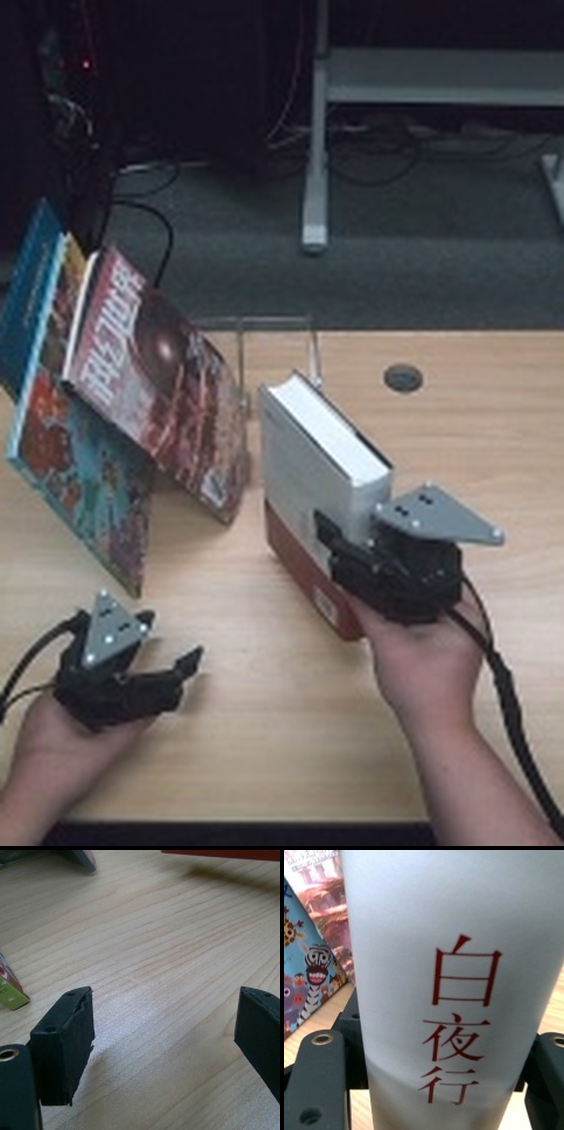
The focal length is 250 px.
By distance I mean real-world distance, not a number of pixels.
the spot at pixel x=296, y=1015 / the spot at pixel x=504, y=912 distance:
30.4 cm
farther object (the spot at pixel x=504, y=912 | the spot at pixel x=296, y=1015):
The spot at pixel x=296, y=1015
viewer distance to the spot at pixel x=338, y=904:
25.9 cm
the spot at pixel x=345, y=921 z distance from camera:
26.4 cm
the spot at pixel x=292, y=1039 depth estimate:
28.7 cm
